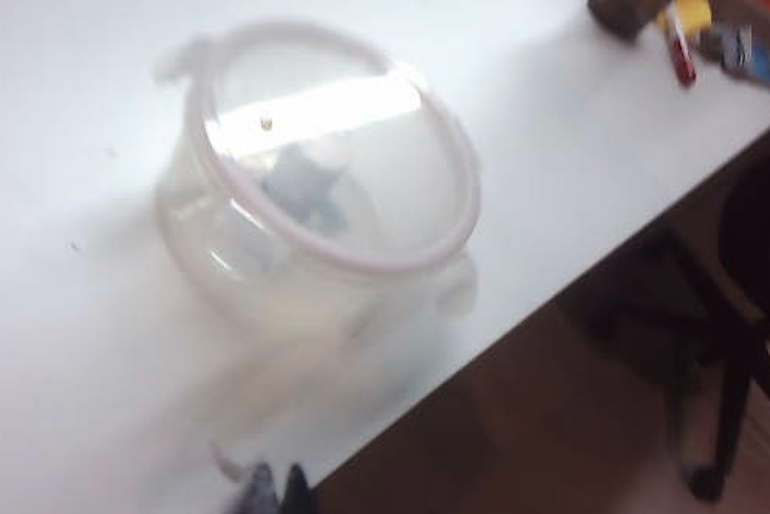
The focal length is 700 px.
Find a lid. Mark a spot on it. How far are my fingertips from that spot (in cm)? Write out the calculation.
Where the fingertips would meet: at (280, 494), depth ≈ 9.5 cm
Lid: at (323, 133), depth ≈ 36.6 cm
Forward = object depth − fingertip depth = 36.6 − 9.5 = 27.1 cm
Right of the fingertips ≈ -0.4 cm
Down from the fingertips ≈ -7.9 cm
Straight-line distance = √(forward² + right² + down²) = √(27.1² + (-0.4)² + (-7.9)²) = 28.2 cm
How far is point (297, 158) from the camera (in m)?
0.346
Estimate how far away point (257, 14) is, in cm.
50.0
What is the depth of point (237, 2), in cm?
49.7
